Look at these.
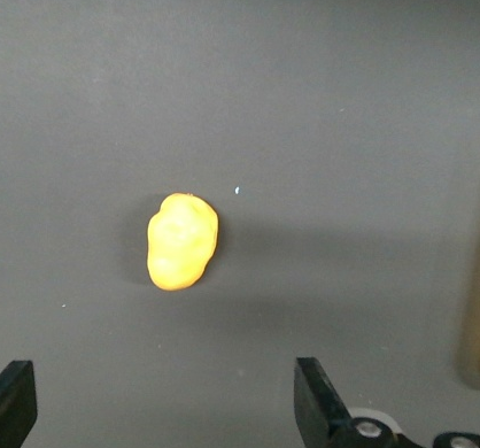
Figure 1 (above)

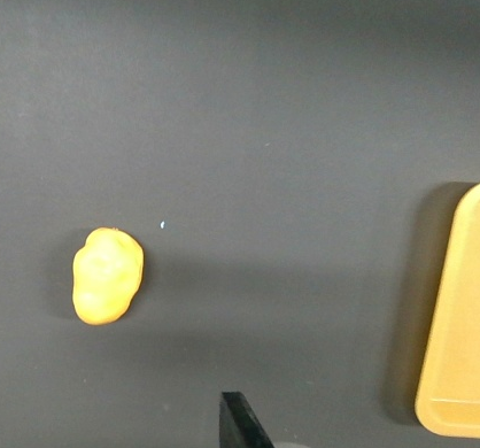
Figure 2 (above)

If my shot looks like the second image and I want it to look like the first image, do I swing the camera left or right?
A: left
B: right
A
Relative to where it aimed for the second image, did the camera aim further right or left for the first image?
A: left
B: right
A
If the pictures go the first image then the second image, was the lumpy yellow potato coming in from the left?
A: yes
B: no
B
